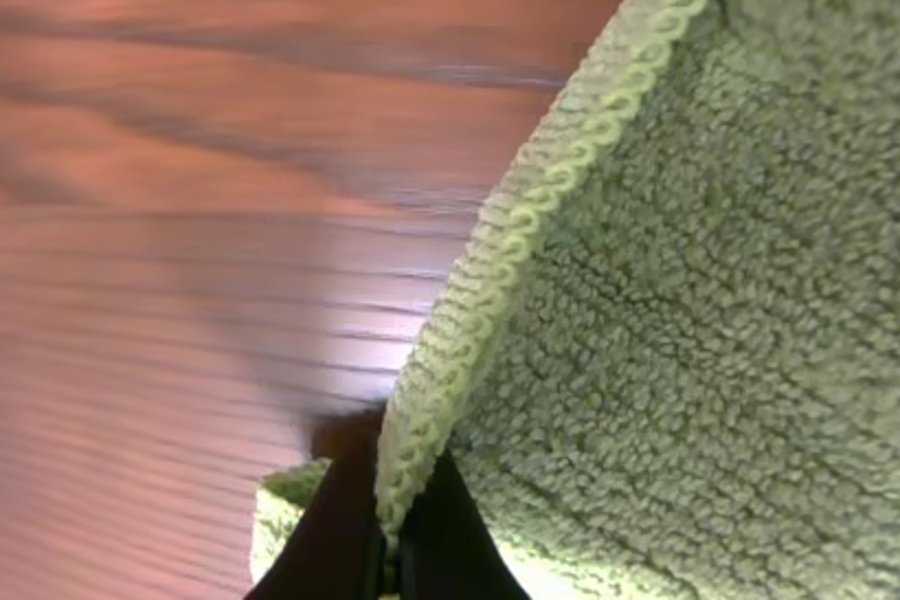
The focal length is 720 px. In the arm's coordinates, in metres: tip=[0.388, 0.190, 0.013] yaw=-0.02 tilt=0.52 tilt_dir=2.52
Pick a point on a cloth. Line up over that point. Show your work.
Cloth: pixel (749, 379)
Going straight down, the gripper lands at: (444, 426)
Gap right in the image ≈ 0.043 m
Gap up in the image ≈ 0.016 m
Image right, in the arm's axes = (cos(yaw), sin(yaw)) = (cos(-0.02), sin(-0.02)) = (1.000, -0.020)
Image up, in the arm's axes = (-sin(yaw), cos(yaw)) = (0.020, 1.000)
Move = gap right * image right + gap up * image up = 0.043 * (1.000, -0.020) + 0.016 * (0.020, 1.000) = (0.043, 0.015) m
Target = tip + move = (0.388, 0.190) + (0.043, 0.015) = (0.431, 0.205) m
Length of the move = sqrt(0.043^2 + 0.015^2) = 0.046 m
Lined up to begin with (within 0.02 m)? 0.046 >= 0.02, so no
